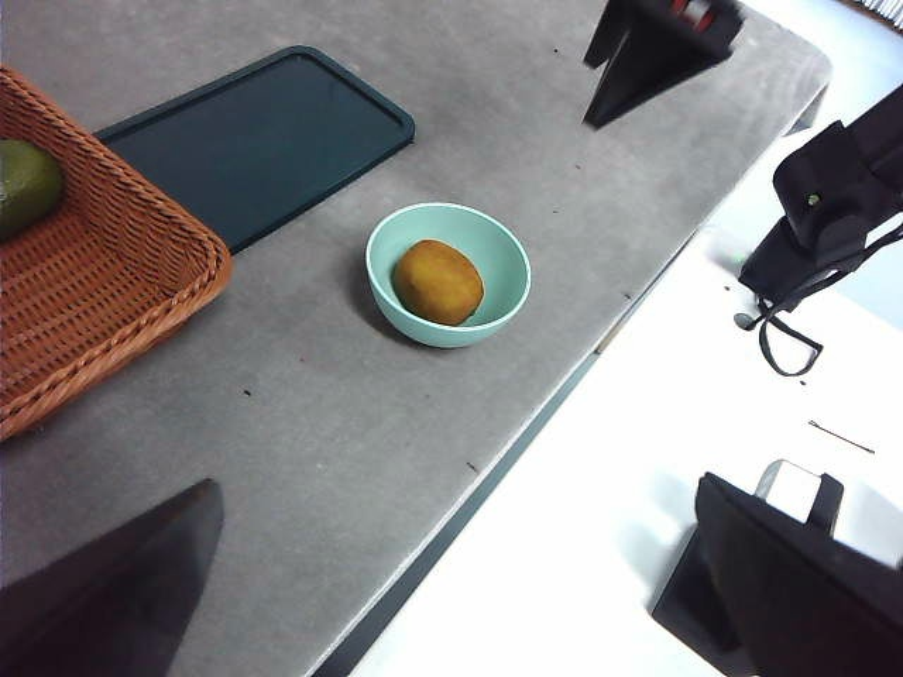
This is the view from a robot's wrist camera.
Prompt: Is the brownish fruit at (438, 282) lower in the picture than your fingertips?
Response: no

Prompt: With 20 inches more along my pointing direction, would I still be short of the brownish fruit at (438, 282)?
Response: no

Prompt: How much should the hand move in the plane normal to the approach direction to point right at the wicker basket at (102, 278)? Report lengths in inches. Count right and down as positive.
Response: (-9.8, 1.8)

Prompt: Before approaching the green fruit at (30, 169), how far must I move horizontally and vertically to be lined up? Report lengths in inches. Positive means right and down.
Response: (-11.2, -1.1)

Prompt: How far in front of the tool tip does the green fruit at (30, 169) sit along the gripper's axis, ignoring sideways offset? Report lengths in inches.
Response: 13.0

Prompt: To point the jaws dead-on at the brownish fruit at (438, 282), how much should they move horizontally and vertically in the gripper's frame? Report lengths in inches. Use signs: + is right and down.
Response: (-0.7, 2.1)

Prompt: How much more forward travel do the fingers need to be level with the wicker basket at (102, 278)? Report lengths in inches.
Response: 12.7

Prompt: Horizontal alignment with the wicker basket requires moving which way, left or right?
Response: left

